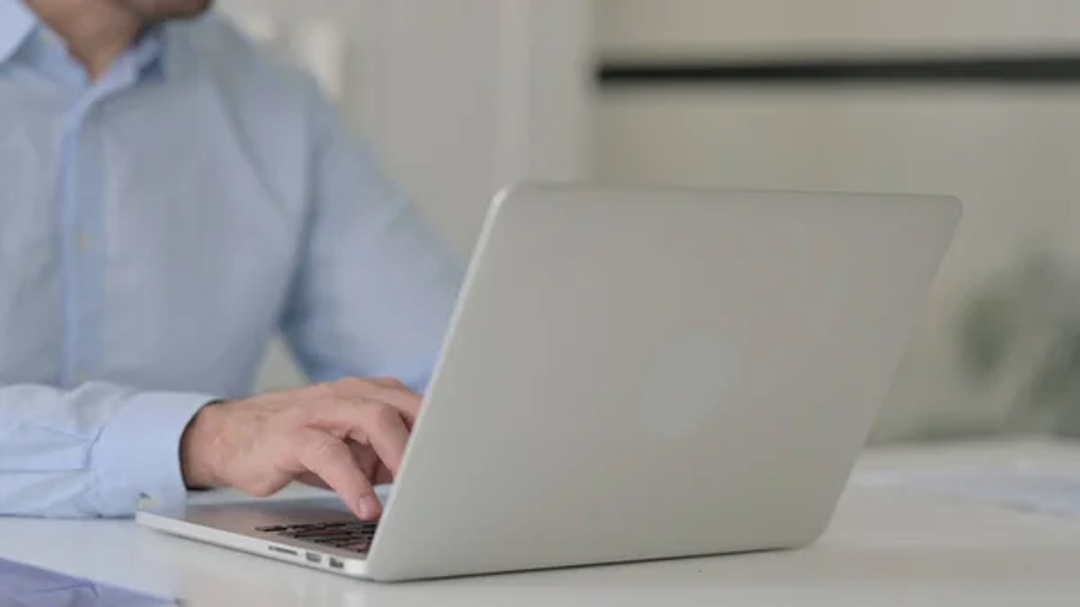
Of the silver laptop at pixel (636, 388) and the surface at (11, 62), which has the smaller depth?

silver laptop at pixel (636, 388)

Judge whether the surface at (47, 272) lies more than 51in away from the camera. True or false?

True

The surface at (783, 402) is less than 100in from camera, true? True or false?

True

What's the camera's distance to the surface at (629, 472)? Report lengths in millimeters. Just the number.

1491

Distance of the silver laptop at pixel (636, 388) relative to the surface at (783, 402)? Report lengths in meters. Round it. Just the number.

0.12

